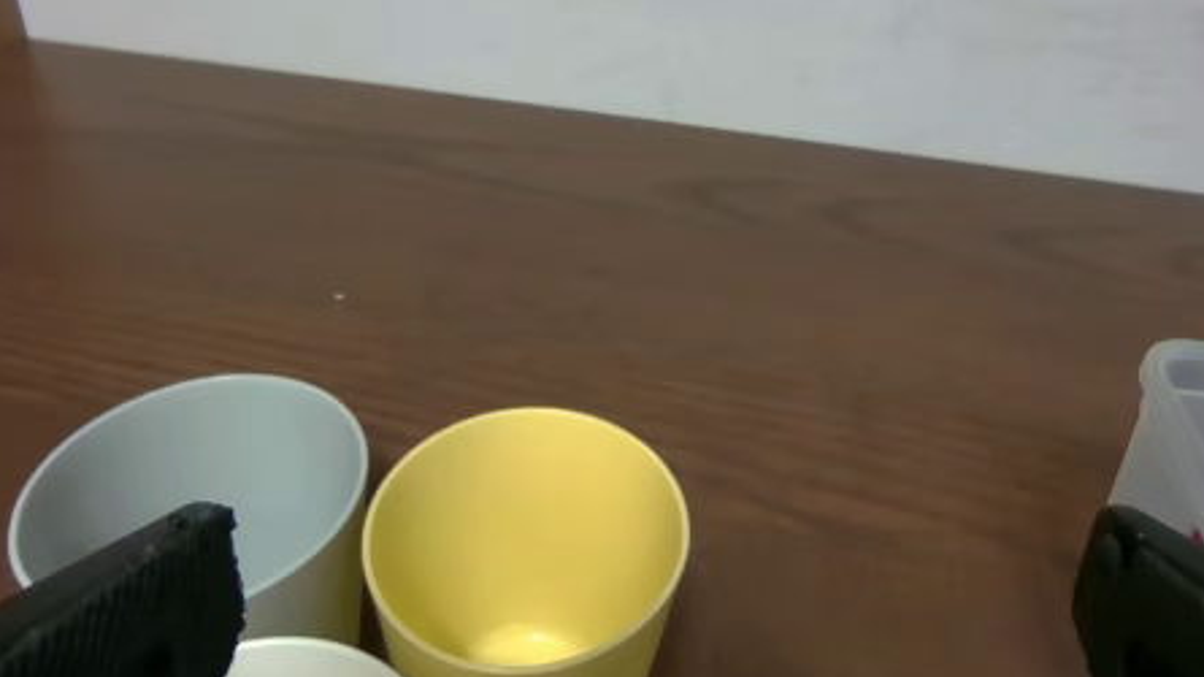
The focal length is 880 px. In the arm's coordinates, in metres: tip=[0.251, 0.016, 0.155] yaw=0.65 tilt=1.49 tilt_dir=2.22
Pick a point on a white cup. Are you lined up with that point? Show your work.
White cup: at (247, 442)
Where the gripper would land if lowered vertically: below the picture
Error right in the picture ≈ -0.104 m
Error up in the picture ≈ 0.121 m
Picture right, in the arm's axes = (cos(yaw), sin(yaw)) = (cos(0.65), sin(0.65)) = (0.796, 0.605)
Picture up, in the arm's axes = (-sin(yaw), cos(yaw)) = (-0.605, 0.796)
Move = error right × picture right + error up × picture up = -0.104 × (0.796, 0.605) + 0.121 × (-0.605, 0.796) = (-0.156, 0.033) m
Goal = tip + move = (0.251, 0.016) + (-0.156, 0.033) = (0.095, 0.049) m
Distance to move = √((-0.156)² + 0.033²) = 0.159 m
Lined up (within 0.02 m)? 0.159 ≥ 0.02, so no
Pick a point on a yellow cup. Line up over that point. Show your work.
Yellow cup: at (528, 515)
Where the gripper would land if lowered vertically: below the picture
Error right in the picture ≈ -0.023 m
Error up in the picture ≈ 0.115 m
Picture right, in the arm's axes = (cos(yaw), sin(yaw)) = (cos(0.65), sin(0.65)) = (0.796, 0.605)
Picture up, in the arm's axes = (-sin(yaw), cos(yaw)) = (-0.605, 0.796)
Move = error right × picture right + error up × picture up = -0.023 × (0.796, 0.605) + 0.115 × (-0.605, 0.796) = (-0.088, 0.078) m
Goal = tip + move = (0.251, 0.016) + (-0.088, 0.078) = (0.163, 0.094) m
Distance to move = √((-0.088)² + 0.078²) = 0.118 m
Lined up already (within 0.02 m)? 0.118 ≥ 0.02, so no
